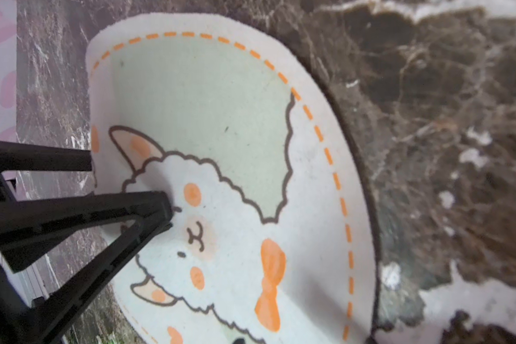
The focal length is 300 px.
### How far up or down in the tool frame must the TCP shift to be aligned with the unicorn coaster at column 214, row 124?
4.0 cm up

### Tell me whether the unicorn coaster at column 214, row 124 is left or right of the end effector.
Left

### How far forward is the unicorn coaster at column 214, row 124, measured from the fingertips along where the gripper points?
Approximately 5.9 cm

